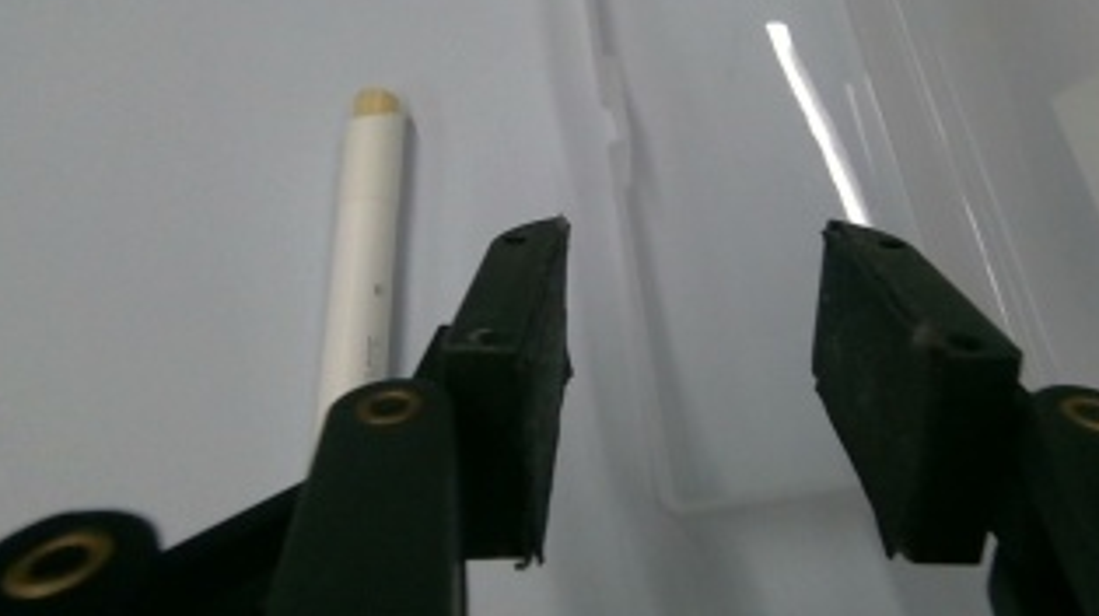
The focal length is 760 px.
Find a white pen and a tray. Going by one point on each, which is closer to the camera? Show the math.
White pen: at (365, 239), depth: about 16.1 cm
Tray: at (719, 155), depth: about 18.1 cm
Depths: 16.1 < 18.1
Answer: white pen
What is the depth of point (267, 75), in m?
0.189
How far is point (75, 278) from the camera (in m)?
0.168
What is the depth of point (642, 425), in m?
0.157
